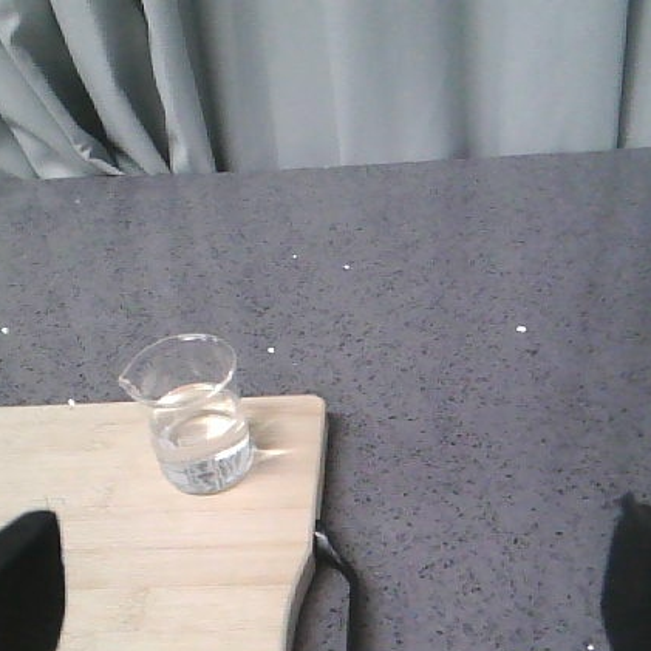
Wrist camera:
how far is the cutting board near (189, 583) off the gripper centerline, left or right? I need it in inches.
left: 2.5

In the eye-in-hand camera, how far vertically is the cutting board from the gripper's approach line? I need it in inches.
down: 5.1

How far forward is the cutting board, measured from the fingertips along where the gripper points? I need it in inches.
6.5

